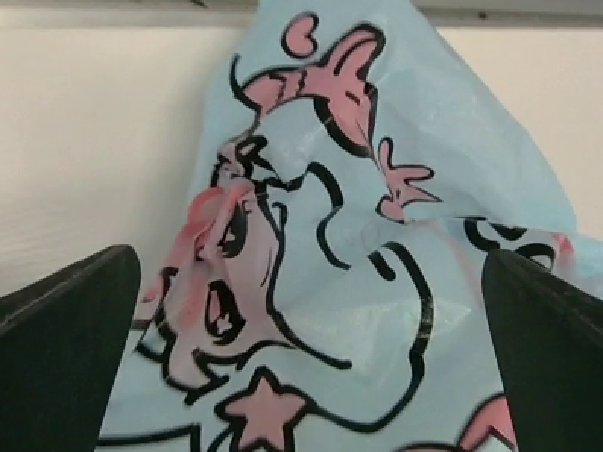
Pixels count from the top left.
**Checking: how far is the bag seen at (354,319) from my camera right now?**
19.2 centimetres

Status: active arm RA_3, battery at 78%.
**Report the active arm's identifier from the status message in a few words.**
The arm is RA_3.

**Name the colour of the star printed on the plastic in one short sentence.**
The star is pink with a black outline.

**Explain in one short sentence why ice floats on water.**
Ice floats because it is less dense than liquid water.

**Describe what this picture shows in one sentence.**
A crinkled light blue plastic bag or wrapper with pink and black cartoon drawings lies on a pale surface between two dark gripper fingers.

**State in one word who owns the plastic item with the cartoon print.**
Unknown

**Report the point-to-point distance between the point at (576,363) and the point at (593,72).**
50.7 centimetres

